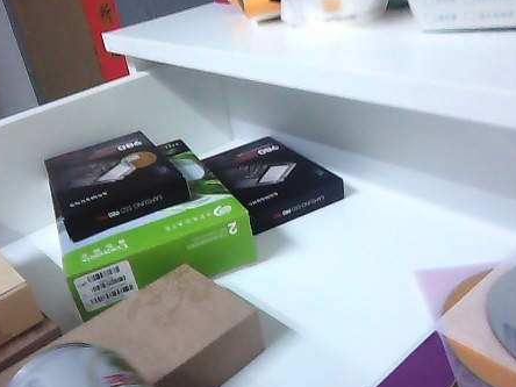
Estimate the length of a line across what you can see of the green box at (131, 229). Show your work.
Actual size ≈ 13.4 cm
Opposite edges: (62, 254), (231, 195)
Size in the image = √((231 - 62)² + (254 - 195)²) = 179 px
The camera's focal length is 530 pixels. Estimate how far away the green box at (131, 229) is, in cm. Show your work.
Depth = focal length × actual size / size in the image = 530 × 13.4 / 179 = 39.7 cm
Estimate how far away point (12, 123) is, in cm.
47.7
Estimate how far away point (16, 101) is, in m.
1.909
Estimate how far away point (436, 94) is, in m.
0.278
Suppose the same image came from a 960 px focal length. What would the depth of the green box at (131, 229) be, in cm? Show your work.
Depth = focal length × actual size / size in the image = 960 × 13.4 / 179 = 71.9 cm
